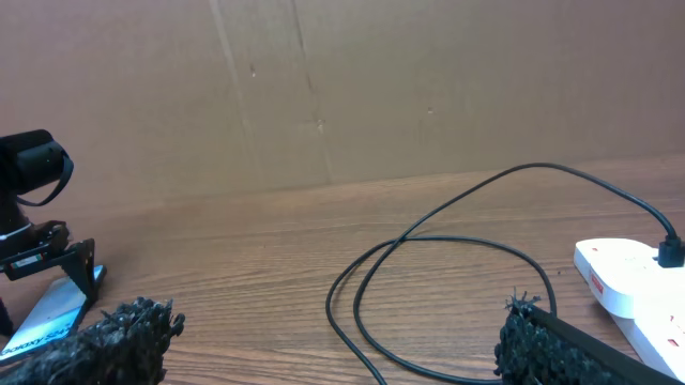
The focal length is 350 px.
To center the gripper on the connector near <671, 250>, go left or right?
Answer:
Right.
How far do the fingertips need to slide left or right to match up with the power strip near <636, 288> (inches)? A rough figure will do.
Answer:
9 inches right.
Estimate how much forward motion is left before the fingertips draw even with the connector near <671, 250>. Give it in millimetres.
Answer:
140 millimetres.
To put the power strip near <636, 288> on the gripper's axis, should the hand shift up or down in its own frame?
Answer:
Down.
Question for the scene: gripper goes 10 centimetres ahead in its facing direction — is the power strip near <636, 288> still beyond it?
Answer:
Yes.
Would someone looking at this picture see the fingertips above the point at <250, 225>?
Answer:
No.
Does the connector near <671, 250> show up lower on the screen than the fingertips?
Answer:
No.
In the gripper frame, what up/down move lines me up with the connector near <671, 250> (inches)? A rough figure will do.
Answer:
3 inches down.
